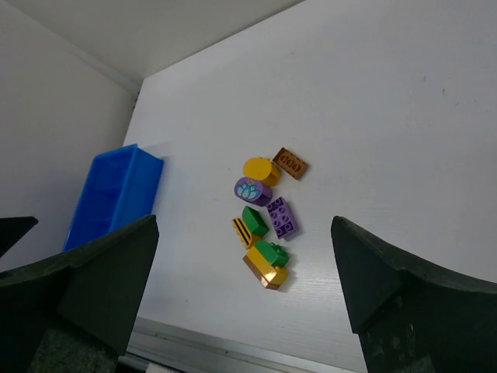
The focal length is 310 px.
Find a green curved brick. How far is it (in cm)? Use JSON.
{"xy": [252, 219], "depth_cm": 49.2}
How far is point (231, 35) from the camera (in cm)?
81.0
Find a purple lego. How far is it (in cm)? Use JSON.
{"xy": [285, 225], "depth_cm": 46.3}
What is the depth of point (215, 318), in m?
0.504
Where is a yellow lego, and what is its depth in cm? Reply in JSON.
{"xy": [275, 275], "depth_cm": 43.5}
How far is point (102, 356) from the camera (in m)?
0.097
